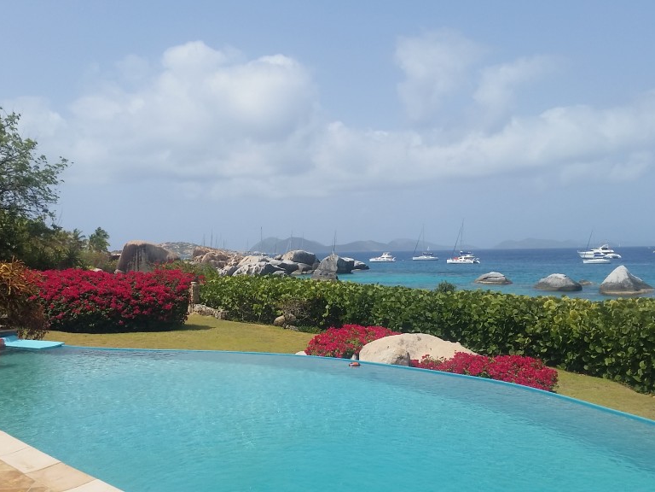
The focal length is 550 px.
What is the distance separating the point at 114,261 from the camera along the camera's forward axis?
4625 centimetres

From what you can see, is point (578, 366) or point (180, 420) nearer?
point (180, 420)

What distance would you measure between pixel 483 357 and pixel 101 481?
852 centimetres

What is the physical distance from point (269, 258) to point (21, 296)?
65.1m

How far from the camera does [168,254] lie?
40200 millimetres

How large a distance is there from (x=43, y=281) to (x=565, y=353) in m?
14.5

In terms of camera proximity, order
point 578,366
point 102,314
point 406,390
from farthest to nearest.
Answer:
point 102,314, point 578,366, point 406,390

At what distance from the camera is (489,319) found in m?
13.3

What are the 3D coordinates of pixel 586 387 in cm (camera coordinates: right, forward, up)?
(499, 1085, -273)

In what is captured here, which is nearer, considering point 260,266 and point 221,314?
point 221,314

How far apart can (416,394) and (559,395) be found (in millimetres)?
2469

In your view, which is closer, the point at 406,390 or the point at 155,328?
the point at 406,390

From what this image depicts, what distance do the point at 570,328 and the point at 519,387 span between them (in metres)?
2.49

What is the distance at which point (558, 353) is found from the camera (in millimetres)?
12532

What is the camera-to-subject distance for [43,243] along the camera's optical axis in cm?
2588

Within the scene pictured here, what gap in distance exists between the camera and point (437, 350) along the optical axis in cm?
1244

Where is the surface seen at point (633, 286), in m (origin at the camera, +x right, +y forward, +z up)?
(28.74, 53.13, -3.83)

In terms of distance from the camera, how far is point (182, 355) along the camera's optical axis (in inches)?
504

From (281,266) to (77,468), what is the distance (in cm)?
6282

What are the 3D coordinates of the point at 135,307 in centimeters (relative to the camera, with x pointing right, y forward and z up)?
(-580, 1613, -184)

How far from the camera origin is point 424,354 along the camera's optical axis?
40.8 feet

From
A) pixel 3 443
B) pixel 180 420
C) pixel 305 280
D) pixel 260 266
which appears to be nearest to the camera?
pixel 3 443

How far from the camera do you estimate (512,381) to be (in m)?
10.7
